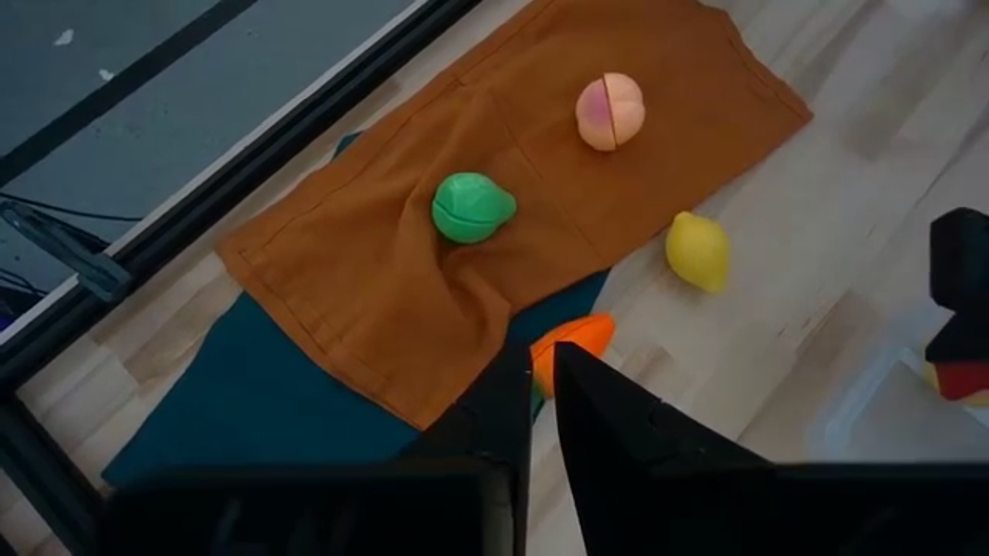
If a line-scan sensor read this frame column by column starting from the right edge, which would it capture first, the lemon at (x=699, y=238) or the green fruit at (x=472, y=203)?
the lemon

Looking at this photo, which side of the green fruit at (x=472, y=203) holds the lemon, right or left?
right

